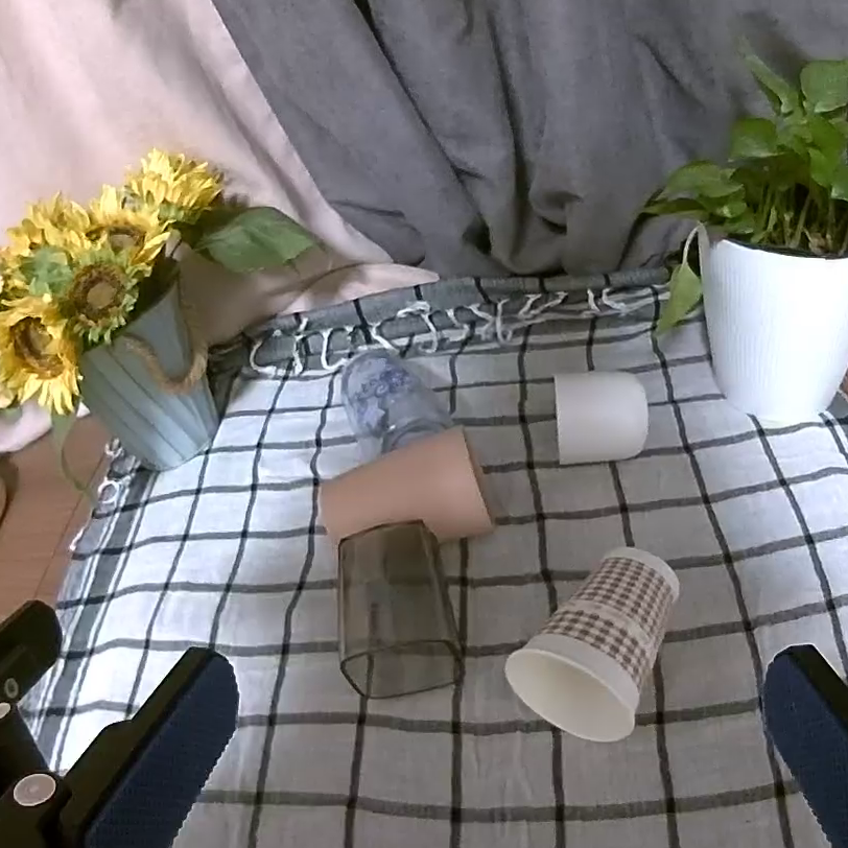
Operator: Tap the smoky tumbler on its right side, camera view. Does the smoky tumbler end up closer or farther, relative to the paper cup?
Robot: farther
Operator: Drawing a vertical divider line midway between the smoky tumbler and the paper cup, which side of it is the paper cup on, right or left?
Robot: right
